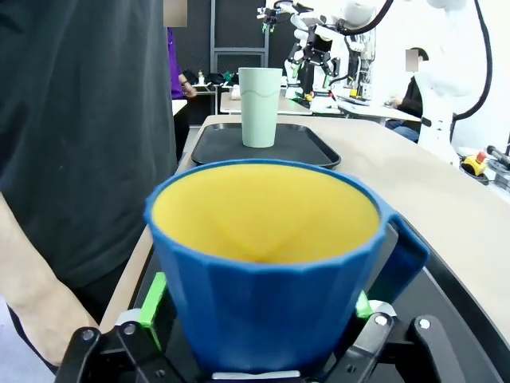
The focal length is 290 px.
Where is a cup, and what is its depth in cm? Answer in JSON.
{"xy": [259, 83], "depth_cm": 51.5}
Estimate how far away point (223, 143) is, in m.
0.583
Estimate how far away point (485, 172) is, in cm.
90.8
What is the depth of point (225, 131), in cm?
67.7
